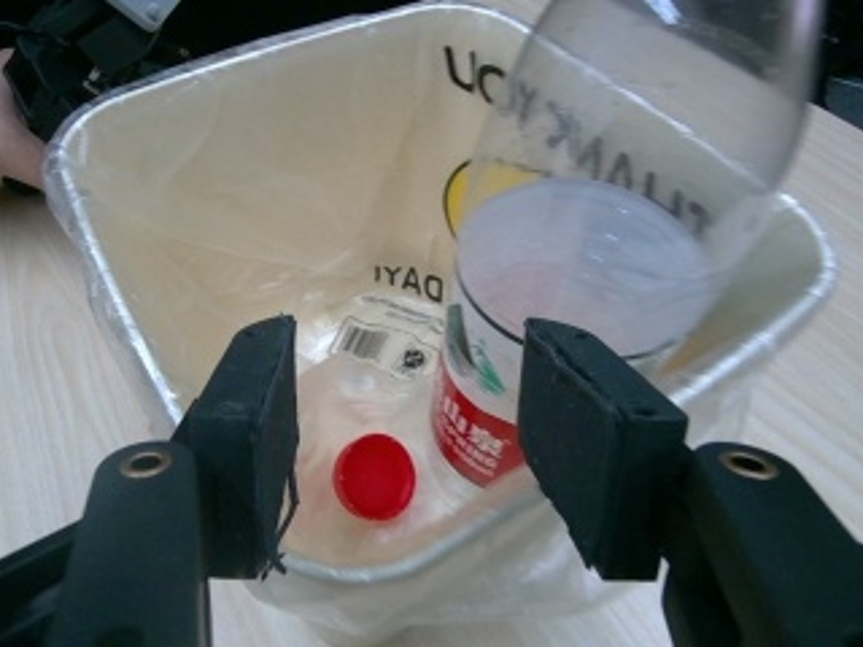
Question: If the bottle located at (610, 203) slid into the red cap located at (373, 475), which way would the red cap located at (373, 475) get knocked from the camera's view, right or left?
Answer: left

Question: Which way, leftward or rightward in the camera's view, must the bottle located at (610, 203) be slid to knock into the red cap located at (373, 475)?
Answer: leftward

Question: Under the convention that brightness falls off with distance from the lens in a depth image, which object shows up more brightly, the red cap located at (373, 475) or the bottle located at (610, 203)?
Answer: the bottle

